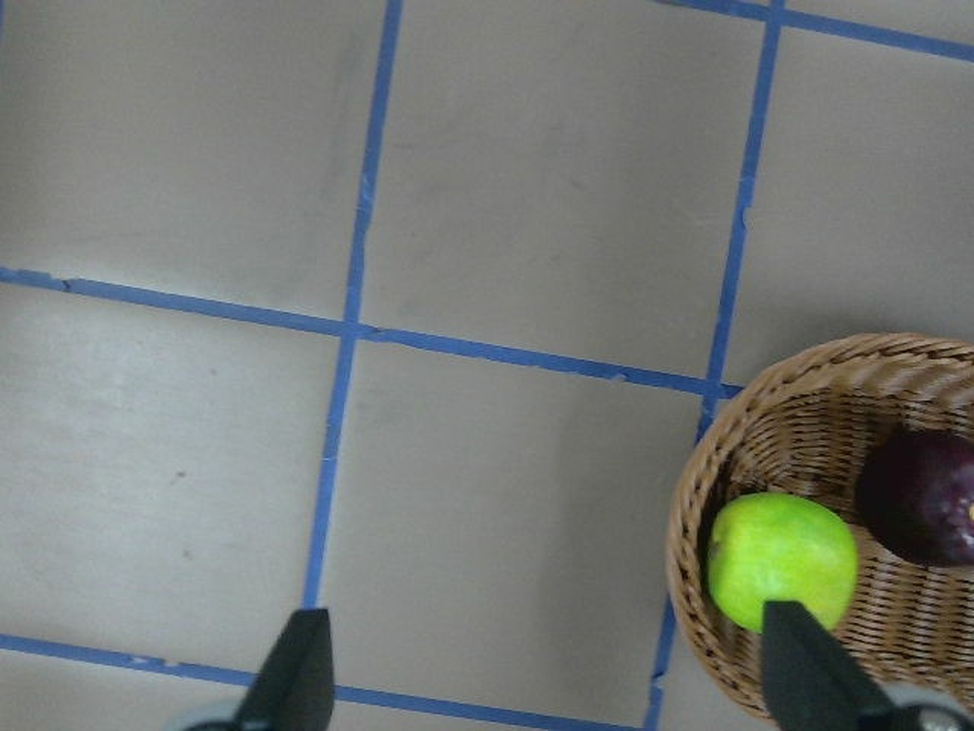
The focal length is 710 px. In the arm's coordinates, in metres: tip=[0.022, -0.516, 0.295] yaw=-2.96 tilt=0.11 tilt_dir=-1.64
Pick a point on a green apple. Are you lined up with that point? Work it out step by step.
Green apple: at (779, 547)
Going straight down, the gripper lands at: (498, 451)
Offset right in the picture ≈ 0.151 m
Offset up in the picture ≈ -0.048 m
Picture right, in the arm's axes = (cos(yaw), sin(yaw)) = (cos(-2.96), sin(-2.96)) = (-0.984, -0.181)
Picture up, in the arm's axes = (-sin(yaw), cos(yaw)) = (0.181, -0.984)
Move = offset right × picture right + offset up × picture up = 0.151 × (-0.984, -0.181) + (-0.048) × (0.181, -0.984) = (-0.157, 0.020) m
Goal = tip + move = (0.022, -0.516) + (-0.157, 0.020) = (-0.135, -0.496) m
Distance to move = √((-0.157)² + 0.020²) = 0.158 m
Lined up (within 0.02 m)? 0.158 ≥ 0.02, so no
